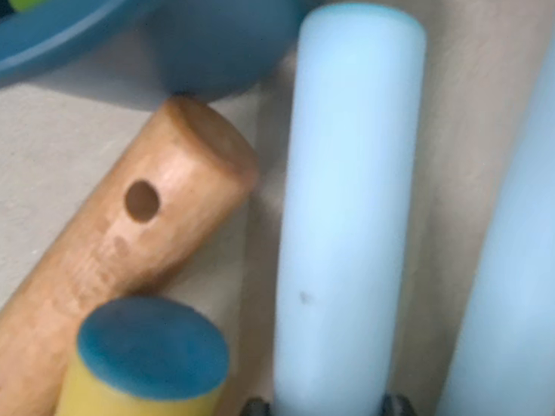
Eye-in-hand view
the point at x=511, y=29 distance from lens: 10.2 centimeters
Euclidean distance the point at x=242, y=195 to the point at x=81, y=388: 3.8 centimeters
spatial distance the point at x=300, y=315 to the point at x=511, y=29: 7.1 centimeters
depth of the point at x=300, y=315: 8.9 centimeters
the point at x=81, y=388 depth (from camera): 8.6 centimeters
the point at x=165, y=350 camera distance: 9.0 centimeters
